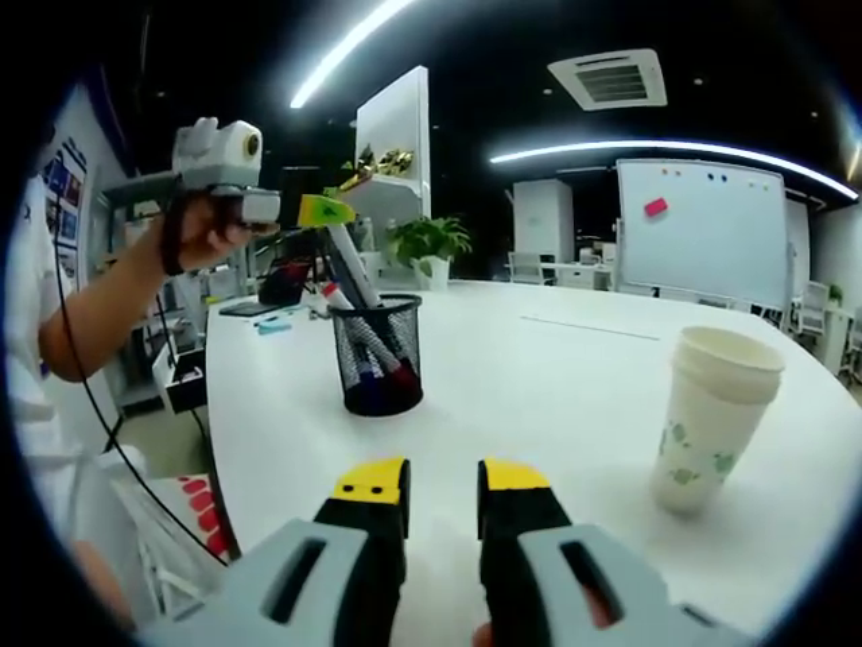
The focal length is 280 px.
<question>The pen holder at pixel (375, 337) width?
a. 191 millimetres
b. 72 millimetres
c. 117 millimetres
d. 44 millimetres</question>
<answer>b. 72 millimetres</answer>
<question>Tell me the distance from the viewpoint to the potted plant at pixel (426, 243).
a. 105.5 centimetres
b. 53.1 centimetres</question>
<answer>a. 105.5 centimetres</answer>
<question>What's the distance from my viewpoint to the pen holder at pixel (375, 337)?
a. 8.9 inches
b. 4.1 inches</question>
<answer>a. 8.9 inches</answer>
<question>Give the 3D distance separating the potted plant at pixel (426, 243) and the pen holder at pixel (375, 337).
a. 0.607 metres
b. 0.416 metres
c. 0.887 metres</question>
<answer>c. 0.887 metres</answer>
